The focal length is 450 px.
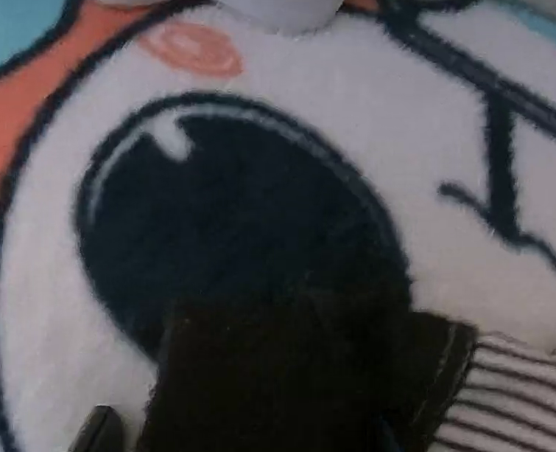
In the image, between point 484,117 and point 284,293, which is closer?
point 284,293

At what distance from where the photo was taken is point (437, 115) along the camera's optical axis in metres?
0.133

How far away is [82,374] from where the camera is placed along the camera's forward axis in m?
0.102

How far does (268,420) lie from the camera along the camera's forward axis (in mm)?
99

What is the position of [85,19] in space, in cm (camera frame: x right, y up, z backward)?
(-6.4, 7.4, -13.6)

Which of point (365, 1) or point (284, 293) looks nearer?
point (284, 293)

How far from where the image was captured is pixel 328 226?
120 mm

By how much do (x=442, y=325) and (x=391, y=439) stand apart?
34mm

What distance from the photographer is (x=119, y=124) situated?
124 millimetres

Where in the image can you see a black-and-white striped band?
(509, 414)

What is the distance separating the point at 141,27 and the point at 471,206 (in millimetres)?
118

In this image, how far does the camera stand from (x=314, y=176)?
4.88 inches

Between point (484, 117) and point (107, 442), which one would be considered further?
point (484, 117)

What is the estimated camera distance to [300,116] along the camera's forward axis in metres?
0.129

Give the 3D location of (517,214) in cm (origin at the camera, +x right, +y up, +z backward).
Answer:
(7.4, 0.6, -12.6)

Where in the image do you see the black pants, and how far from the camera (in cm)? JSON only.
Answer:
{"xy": [273, 451], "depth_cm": 9.6}

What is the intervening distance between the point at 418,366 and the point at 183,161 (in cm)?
8.2

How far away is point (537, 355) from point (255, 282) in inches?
3.12

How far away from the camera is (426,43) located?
14.1 centimetres
